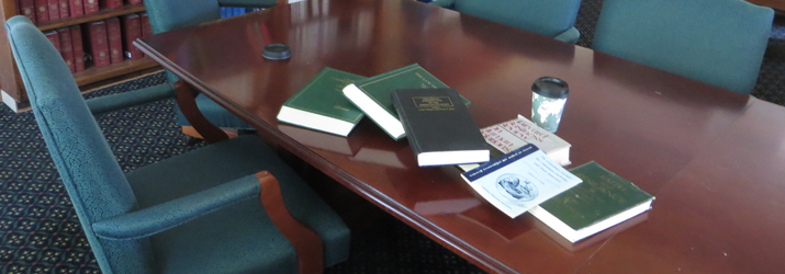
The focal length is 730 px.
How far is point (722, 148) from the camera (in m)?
1.637
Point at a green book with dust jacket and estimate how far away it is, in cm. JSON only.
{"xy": [592, 204], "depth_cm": 136.9}
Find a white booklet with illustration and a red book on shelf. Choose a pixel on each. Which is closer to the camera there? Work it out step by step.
White booklet with illustration: at (519, 180), depth ≈ 140.8 cm
Red book on shelf: at (77, 48), depth ≈ 326.6 cm
Compare the depths: 140.8 < 326.6
Answer: white booklet with illustration
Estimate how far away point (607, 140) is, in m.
1.648
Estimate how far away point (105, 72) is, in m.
3.368
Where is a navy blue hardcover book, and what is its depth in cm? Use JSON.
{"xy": [439, 127], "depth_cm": 152.2}
